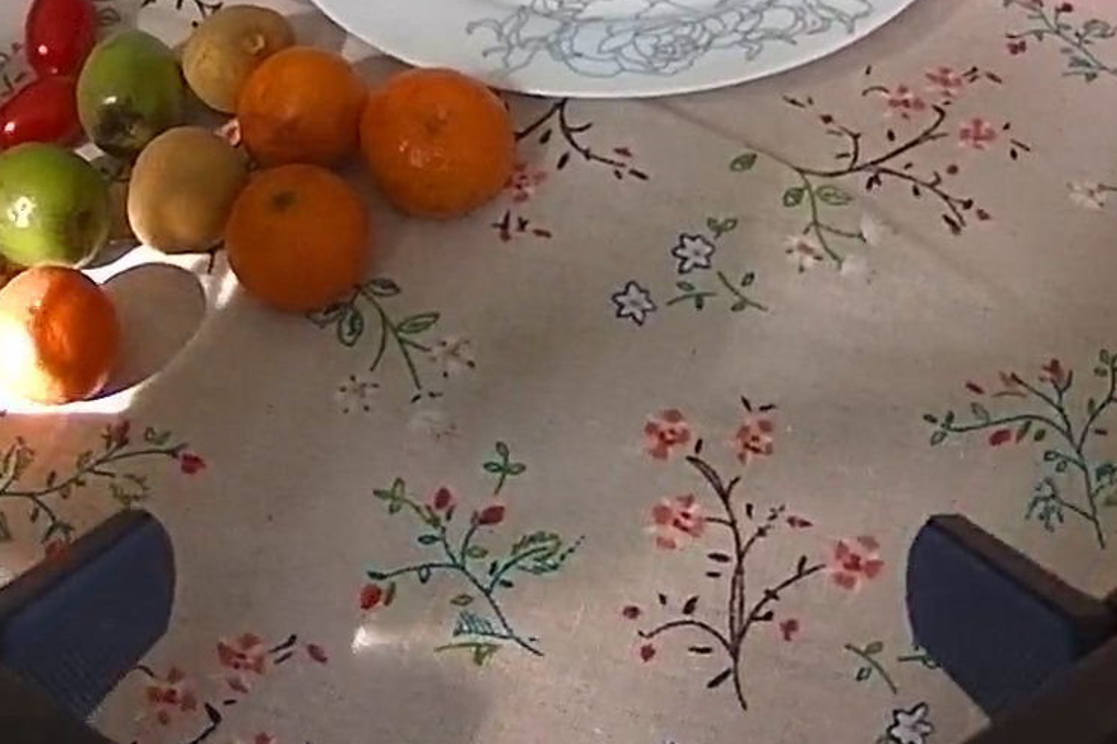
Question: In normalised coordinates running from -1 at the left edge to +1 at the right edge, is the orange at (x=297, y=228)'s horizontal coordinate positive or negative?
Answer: negative

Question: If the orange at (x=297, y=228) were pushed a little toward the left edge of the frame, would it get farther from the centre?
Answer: yes

